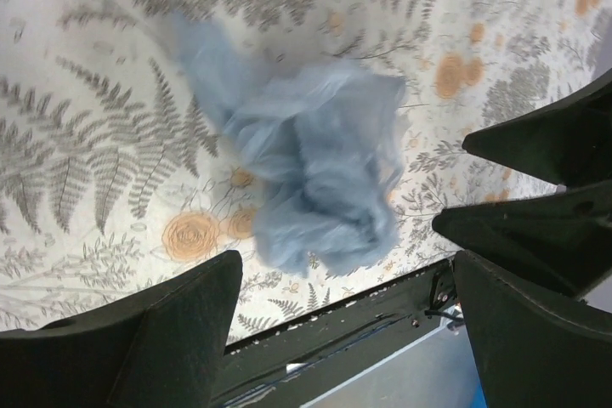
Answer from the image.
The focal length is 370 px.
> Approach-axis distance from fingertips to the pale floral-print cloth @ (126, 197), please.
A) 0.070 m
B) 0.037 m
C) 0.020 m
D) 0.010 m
A) 0.070 m
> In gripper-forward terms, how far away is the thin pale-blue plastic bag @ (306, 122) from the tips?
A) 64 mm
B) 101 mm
B) 101 mm
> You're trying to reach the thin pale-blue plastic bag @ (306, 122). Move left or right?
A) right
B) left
B) left
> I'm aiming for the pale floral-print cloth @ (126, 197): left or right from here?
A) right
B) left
B) left
